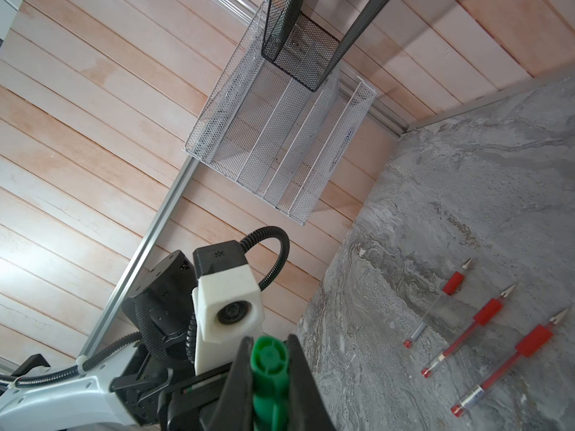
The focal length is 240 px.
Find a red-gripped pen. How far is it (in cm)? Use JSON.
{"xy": [491, 309], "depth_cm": 25.8}
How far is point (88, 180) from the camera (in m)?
0.605
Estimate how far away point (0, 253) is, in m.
0.595
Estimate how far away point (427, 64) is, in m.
0.483
